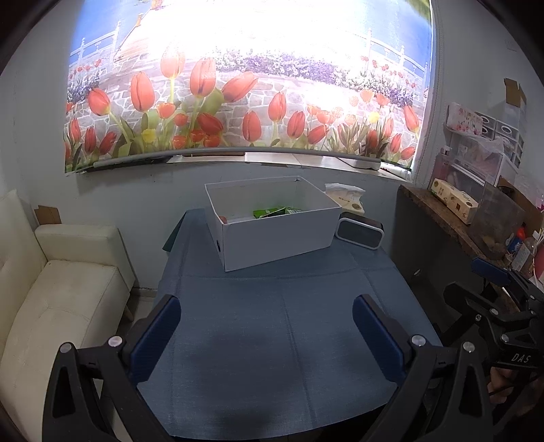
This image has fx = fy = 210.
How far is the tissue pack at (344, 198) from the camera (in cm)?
61.2
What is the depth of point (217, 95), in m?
0.506
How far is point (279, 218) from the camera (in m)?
0.409
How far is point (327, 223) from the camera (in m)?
0.482
